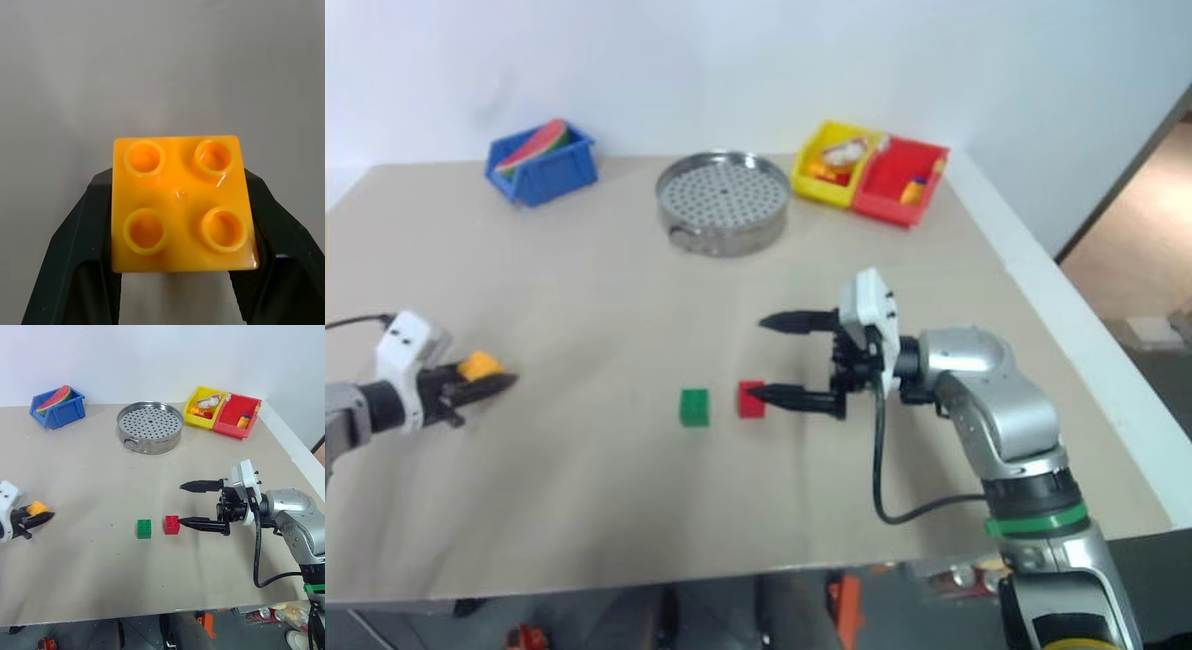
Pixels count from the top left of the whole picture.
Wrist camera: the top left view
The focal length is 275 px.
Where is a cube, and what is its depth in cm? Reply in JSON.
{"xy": [180, 203], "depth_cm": 6.7}
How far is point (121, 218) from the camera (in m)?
0.067
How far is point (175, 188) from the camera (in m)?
0.069
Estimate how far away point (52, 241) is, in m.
0.062
